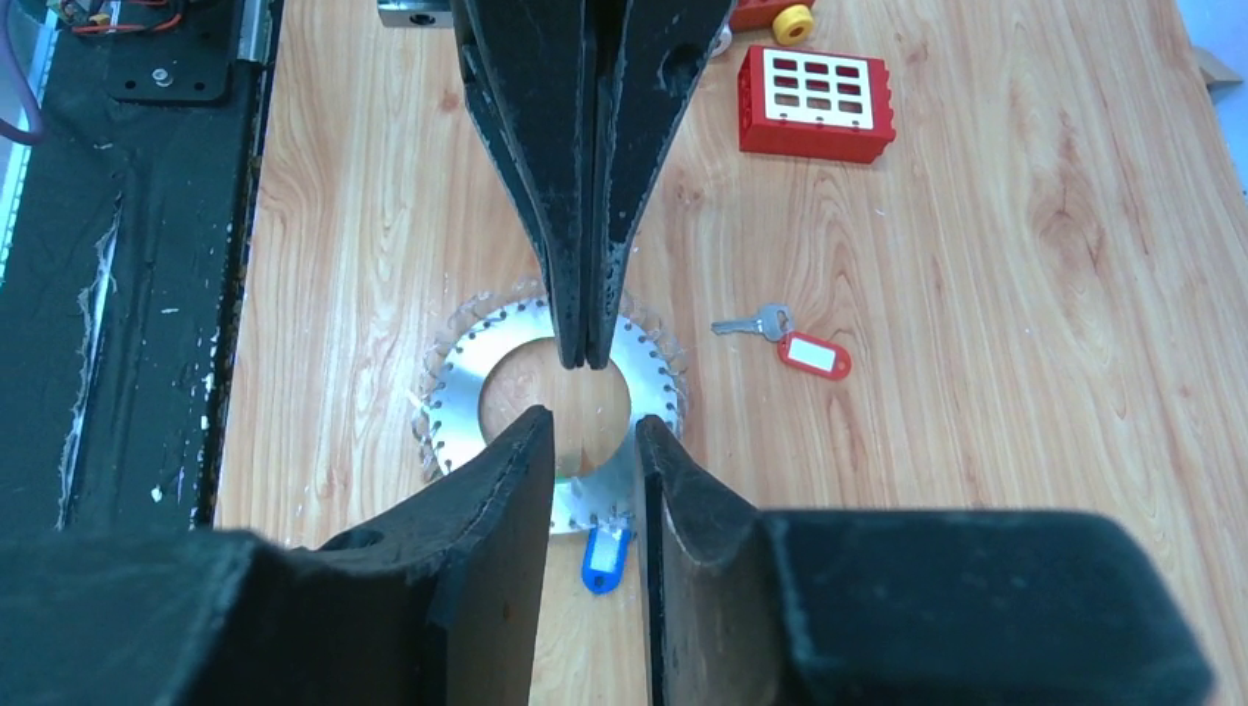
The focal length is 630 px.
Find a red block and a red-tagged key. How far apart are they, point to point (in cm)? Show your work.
Red block: pixel (813, 96), depth ≈ 41.7 cm
Red-tagged key: pixel (817, 356), depth ≈ 39.6 cm
Difference across the image ≈ 17.2 cm
Depth difference = 41.7 - 39.6 = 2.1 cm
Straight-line distance = √(difference across the image² + depth difference²) = √(17.2² + 2.1²) = 17.3 cm
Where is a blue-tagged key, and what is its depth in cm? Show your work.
Location: (608, 537)
Edges: (598, 594), (611, 527)
Apparent span = √((611 - 598)² + (594 - 527)²) = 68 px
Physical span ≈ 3.6 cm
Distance = focal length × physical span / apparent span = 630 × 3.6 / 68 = 33.4 cm
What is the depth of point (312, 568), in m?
0.04
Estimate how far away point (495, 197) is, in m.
0.41
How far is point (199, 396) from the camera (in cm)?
35.4
